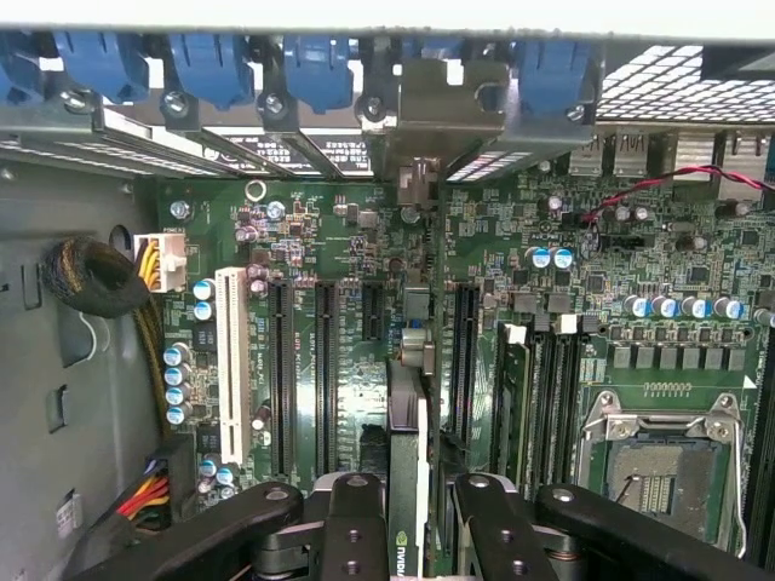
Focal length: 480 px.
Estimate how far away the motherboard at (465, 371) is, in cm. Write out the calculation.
Real size ≈ 27.0 cm
Edge pixels: (169, 380), (765, 363)
Size in the image = sqrt((765 - 169)^2 + (380 - 363)^2) = 596 px
Distance from the camera = focal length * real size / size in the image = 480 * 27.0 / 596 = 21.7 cm
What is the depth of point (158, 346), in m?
0.212
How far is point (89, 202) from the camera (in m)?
0.170
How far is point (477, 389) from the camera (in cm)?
21.7
